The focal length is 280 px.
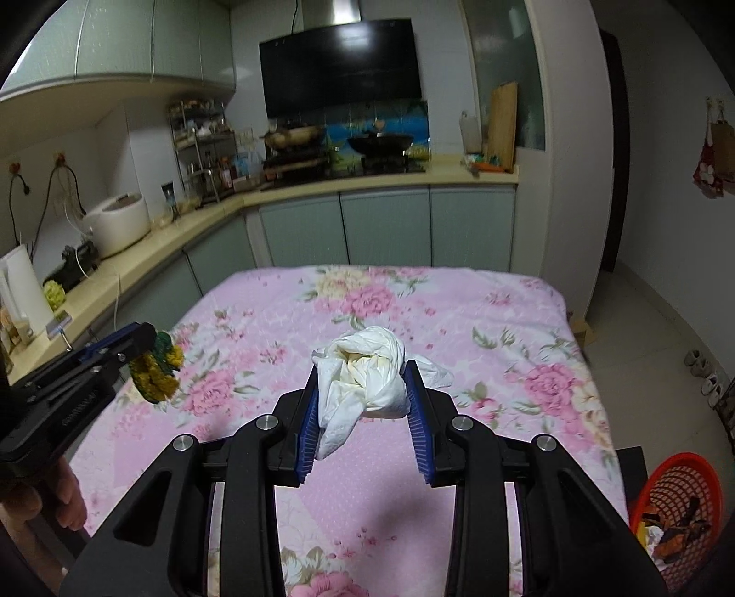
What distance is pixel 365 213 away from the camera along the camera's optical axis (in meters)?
1.113

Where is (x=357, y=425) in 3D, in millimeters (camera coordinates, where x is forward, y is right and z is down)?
(262, -8, 123)

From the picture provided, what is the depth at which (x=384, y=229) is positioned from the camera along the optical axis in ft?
3.761

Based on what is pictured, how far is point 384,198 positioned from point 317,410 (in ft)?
3.551

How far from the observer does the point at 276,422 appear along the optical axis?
0.248 ft

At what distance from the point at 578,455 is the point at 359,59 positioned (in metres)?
1.673

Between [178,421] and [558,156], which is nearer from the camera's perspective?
[178,421]

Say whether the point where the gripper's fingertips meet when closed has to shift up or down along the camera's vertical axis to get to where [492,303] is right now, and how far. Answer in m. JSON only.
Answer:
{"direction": "up", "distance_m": 0.033}

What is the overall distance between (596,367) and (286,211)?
1.594 metres

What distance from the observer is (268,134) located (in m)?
1.123

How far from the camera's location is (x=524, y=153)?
33.72 inches

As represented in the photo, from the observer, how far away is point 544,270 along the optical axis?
89.9cm

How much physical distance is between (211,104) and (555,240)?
5.891 ft

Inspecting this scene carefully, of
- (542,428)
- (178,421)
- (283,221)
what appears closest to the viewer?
(542,428)

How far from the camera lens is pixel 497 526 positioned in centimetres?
4.0

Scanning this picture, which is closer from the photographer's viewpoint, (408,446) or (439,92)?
(408,446)

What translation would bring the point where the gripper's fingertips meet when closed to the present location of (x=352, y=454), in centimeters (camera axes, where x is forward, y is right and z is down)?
(10.6, -1.3, 10.5)

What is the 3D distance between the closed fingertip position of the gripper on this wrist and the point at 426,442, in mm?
59

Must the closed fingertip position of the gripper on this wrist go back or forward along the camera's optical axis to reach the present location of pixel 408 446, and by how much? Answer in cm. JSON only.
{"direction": "forward", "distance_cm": 10.7}

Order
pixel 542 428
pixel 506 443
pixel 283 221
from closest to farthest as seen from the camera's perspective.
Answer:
1. pixel 506 443
2. pixel 542 428
3. pixel 283 221

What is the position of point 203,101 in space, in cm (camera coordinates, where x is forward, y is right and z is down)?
(104.5, -86.8, -107.6)

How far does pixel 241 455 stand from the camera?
0.062 meters

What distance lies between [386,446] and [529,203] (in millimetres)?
1047

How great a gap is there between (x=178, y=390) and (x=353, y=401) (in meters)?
0.347

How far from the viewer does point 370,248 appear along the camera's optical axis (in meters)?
1.194

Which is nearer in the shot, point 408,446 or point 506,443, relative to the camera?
point 506,443

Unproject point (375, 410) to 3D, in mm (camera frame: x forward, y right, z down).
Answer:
(96, 4, 39)
